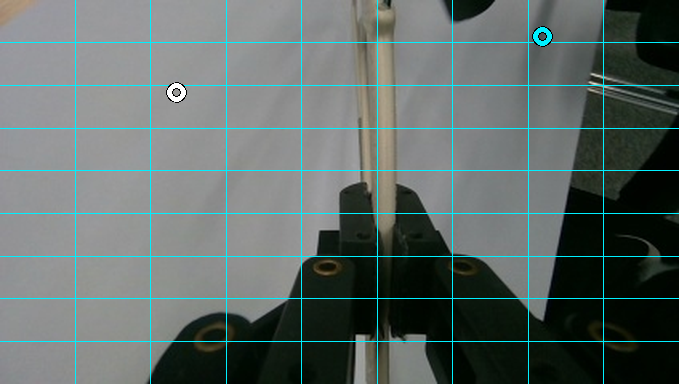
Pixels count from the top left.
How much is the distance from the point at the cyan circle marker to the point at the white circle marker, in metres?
0.298 m.
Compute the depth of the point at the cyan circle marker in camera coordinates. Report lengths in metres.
0.280 m.
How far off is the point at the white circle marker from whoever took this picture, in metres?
0.275 m.
